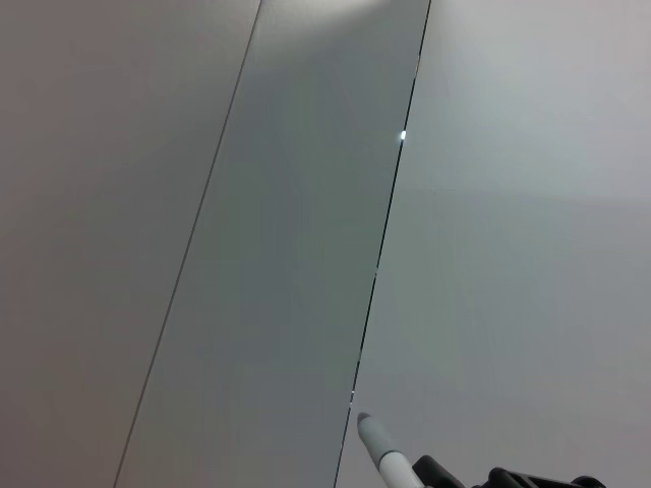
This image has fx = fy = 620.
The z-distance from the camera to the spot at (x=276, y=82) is 63 centimetres.
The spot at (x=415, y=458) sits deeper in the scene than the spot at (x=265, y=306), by 14 centimetres.
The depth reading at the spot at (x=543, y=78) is 90 centimetres.
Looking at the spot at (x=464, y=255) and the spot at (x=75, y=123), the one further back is the spot at (x=464, y=255).
